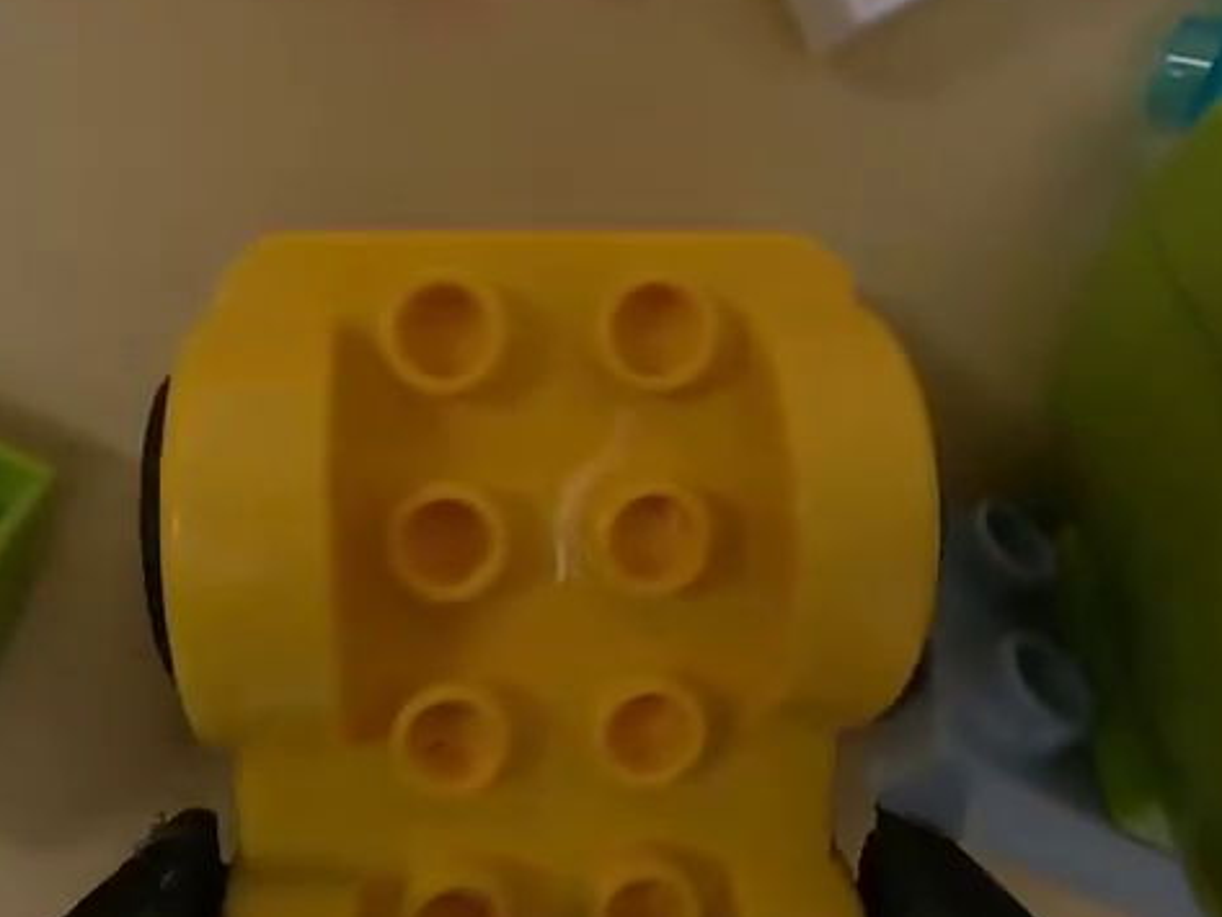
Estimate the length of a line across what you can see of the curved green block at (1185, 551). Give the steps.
True span ≈ 6.3 cm
Edges: (1185, 140), (1185, 866)
Apparent span = 866 - 140 = 726 px
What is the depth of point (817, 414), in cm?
6.4
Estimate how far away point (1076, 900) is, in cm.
11.9
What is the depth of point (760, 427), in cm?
6.6
